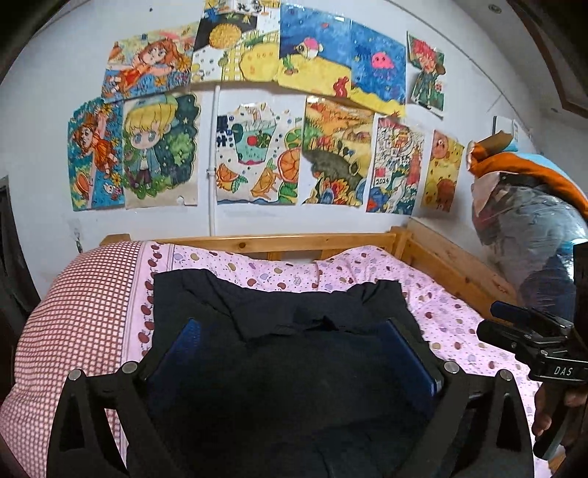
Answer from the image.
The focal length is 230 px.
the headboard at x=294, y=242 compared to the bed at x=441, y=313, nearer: the bed
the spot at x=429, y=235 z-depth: 75.0 centimetres
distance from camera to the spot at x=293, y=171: 69.2 centimetres
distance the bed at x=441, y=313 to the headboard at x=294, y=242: 49.0 centimetres
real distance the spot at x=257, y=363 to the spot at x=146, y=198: 61.0 centimetres
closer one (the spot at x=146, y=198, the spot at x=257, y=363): the spot at x=257, y=363
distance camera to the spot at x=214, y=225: 70.7 centimetres
